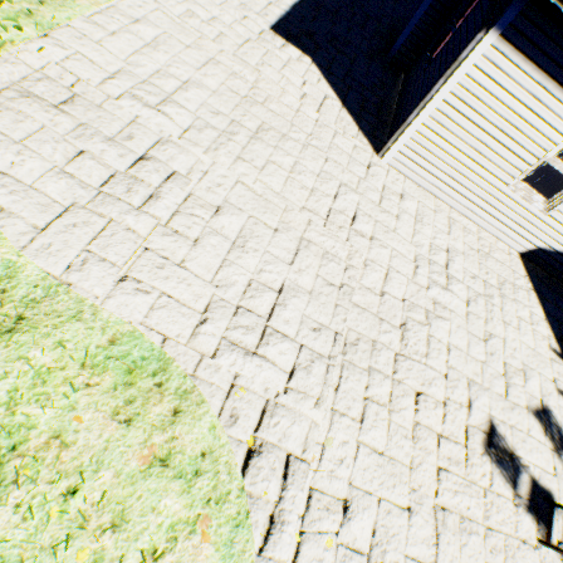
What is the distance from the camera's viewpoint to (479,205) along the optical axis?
7271 millimetres

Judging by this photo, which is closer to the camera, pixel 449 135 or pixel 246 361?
pixel 246 361

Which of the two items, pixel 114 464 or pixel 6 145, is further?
pixel 6 145

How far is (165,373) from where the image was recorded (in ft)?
12.8

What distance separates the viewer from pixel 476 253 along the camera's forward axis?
713cm

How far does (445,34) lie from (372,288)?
20.3 ft

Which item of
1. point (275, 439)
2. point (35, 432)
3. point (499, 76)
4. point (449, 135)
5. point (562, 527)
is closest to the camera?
point (35, 432)

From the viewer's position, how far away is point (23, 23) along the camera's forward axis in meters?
5.27

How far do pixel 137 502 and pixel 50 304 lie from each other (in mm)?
1820

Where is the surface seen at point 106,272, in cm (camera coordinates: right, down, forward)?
(-167, -11, 415)

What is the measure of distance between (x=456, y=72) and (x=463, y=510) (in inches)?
234

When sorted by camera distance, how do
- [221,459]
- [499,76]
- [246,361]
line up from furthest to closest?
[499,76] → [246,361] → [221,459]

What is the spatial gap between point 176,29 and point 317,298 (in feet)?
16.4

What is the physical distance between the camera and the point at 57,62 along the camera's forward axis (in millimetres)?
5179

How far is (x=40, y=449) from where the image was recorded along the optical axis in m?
3.30

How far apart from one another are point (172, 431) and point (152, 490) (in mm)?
457

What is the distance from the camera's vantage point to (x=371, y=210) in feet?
21.0

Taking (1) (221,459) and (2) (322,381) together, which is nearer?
(1) (221,459)

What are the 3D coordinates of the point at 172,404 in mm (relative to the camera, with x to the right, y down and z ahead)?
(-945, 1088, 3811)

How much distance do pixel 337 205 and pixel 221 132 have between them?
199 cm

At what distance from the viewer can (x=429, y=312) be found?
228 inches

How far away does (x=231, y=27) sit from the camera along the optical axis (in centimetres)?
729

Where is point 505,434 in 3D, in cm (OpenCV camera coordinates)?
(308, 207, 526)
